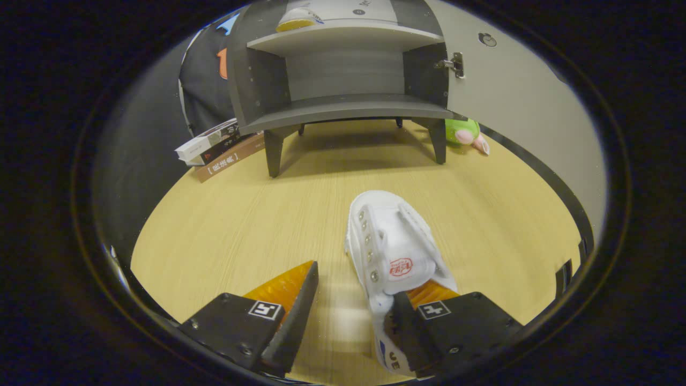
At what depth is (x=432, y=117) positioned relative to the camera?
226 mm

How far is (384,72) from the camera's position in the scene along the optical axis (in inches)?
14.41

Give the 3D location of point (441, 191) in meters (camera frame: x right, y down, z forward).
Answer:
(0.154, -0.017, 0.262)

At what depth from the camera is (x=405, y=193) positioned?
262 millimetres

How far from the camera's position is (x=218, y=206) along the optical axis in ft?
0.908

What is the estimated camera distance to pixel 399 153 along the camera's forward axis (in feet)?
1.225

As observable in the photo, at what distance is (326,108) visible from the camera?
9.06 inches

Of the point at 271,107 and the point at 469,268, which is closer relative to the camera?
the point at 469,268

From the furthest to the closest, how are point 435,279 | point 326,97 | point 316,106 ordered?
point 326,97
point 316,106
point 435,279

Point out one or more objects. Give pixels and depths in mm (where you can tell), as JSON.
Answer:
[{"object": "wooden table", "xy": [241, 224], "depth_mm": 234}, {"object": "cabinet door", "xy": [515, 108]}, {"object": "white canvas shoe", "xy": [394, 246], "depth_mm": 134}, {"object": "green plush toy", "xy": [465, 134], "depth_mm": 338}, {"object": "yellow sole", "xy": [297, 22]}, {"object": "grey shoe cabinet", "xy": [343, 69], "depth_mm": 352}]

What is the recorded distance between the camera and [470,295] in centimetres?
7.0

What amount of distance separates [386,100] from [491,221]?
11.99 inches

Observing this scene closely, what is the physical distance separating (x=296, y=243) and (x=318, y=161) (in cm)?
22.6

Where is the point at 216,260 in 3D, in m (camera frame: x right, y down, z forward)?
(-0.185, 0.098, 0.181)

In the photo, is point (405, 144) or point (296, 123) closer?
point (296, 123)

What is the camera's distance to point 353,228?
0.166 meters

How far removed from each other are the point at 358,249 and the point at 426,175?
0.224 meters

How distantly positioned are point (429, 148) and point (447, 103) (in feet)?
0.572
